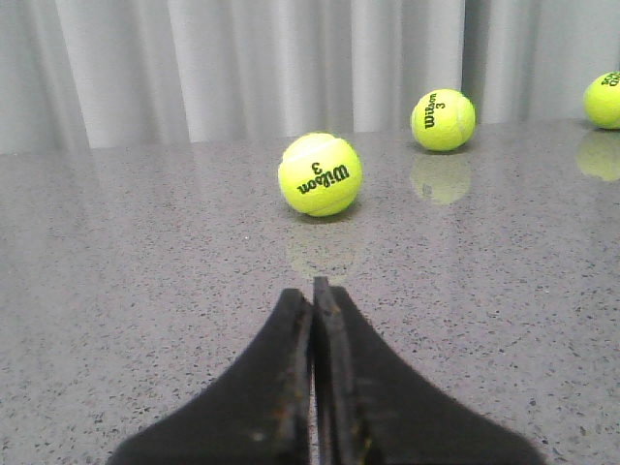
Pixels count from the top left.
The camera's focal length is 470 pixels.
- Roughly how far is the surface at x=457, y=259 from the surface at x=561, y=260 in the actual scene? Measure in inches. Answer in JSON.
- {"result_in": 2.4}
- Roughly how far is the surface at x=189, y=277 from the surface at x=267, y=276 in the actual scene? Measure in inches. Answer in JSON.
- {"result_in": 2.2}
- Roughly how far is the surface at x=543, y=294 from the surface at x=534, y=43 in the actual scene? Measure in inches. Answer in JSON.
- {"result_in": 19.3}
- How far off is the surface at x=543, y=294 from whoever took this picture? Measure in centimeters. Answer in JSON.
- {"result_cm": 27.1}
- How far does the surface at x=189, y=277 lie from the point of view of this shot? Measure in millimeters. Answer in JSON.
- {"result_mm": 325}
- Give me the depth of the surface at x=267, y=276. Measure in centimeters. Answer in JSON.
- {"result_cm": 31.7}
